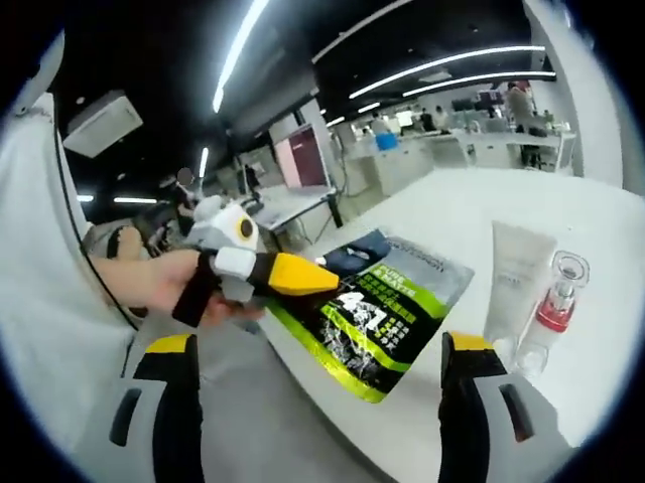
Input: Straight-line distance, the surface at (x=419, y=125) to the white table near (x=454, y=211)? (Unit: meters)
Output: 4.798
Input: Straight-line distance, the surface at (x=309, y=159) to the flat black-and-green pouch near (x=388, y=308)? (Unit: meters)
Output: 0.673
Input: Straight-line distance, the surface at (x=314, y=167) to the surface at (x=391, y=265)? (Unit: meters)
Output: 0.614
Input: Straight-line distance, the surface at (x=327, y=83) to the surface at (x=385, y=410)? (Unit: meters)
Output: 4.969
Input: i need the depth for the flat black-and-green pouch near (x=388, y=308)
(Unit: meters)
Output: 0.128
Input: From where the camera sits, does the white table near (x=454, y=211) lie nearer than the surface at (x=309, y=159)? Yes or no?
Output: Yes
Input: The surface at (x=419, y=125) is how far from the camera? (Unit: meters)
Output: 4.041
